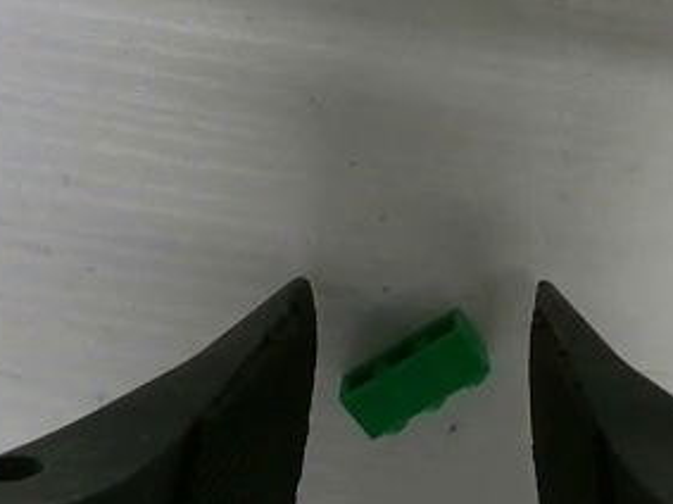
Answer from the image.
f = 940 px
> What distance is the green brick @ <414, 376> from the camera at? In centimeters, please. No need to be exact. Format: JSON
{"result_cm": 15}
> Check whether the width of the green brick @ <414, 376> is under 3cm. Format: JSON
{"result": true}
